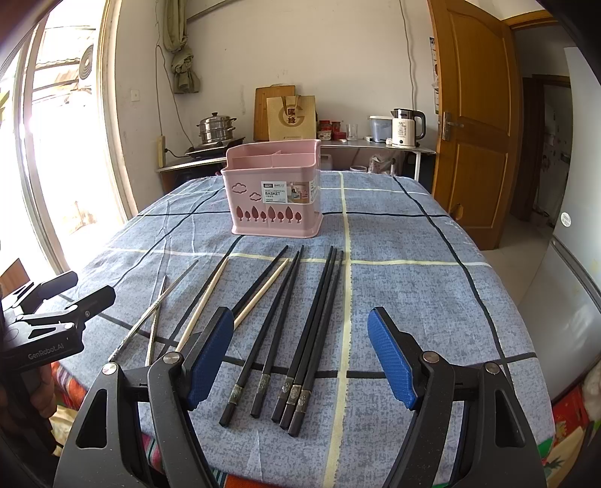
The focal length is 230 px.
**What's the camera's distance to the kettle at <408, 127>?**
The kettle at <408, 127> appears at a camera distance of 41.8 inches.

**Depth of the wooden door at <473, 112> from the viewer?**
Relative to the camera, the wooden door at <473, 112> sits at a depth of 36.2 inches.

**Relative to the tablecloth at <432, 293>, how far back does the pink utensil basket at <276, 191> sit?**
The depth of the pink utensil basket at <276, 191> minus the depth of the tablecloth at <432, 293> comes out to 3.8 inches.

